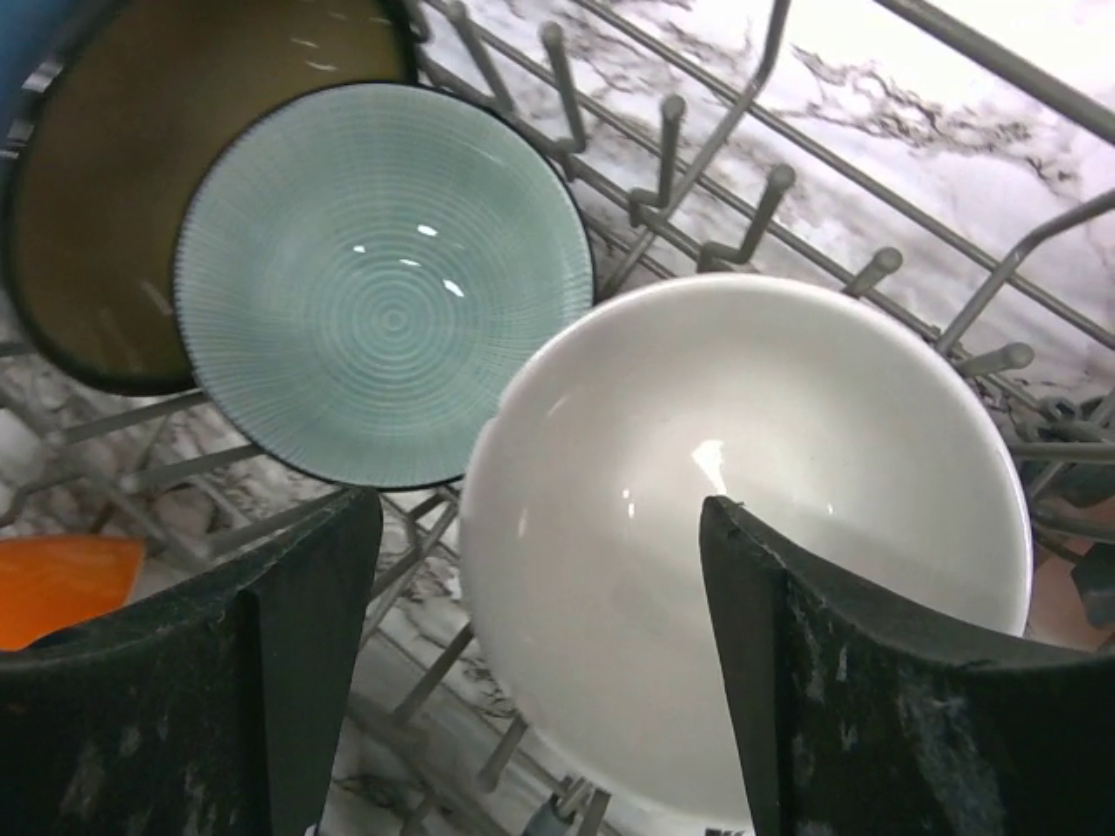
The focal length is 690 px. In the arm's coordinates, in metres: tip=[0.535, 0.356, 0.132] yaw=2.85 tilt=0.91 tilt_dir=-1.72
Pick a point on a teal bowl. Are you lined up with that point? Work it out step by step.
Teal bowl: pixel (385, 251)
Spot straight below the gripper: (560, 501)
Offset right in the picture ≈ -0.059 m
Offset up in the picture ≈ 0.075 m
Picture right, in the arm's axes = (cos(yaw), sin(yaw)) = (cos(2.85), sin(2.85)) = (-0.958, 0.287)
Picture up, in the arm's axes = (-sin(yaw), cos(yaw)) = (-0.287, -0.958)
Move = offset right · picture right + offset up · picture up = -0.059 · (-0.958, 0.287) + 0.075 · (-0.287, -0.958) = (0.035, -0.089) m
Goal = tip + move = (0.535, 0.356) + (0.035, -0.089) = (0.570, 0.267) m
Length of the move = √(0.035² + (-0.089)²) = 0.096 m
Lined up (within 0.02 m)? 0.096 ≥ 0.02, so no
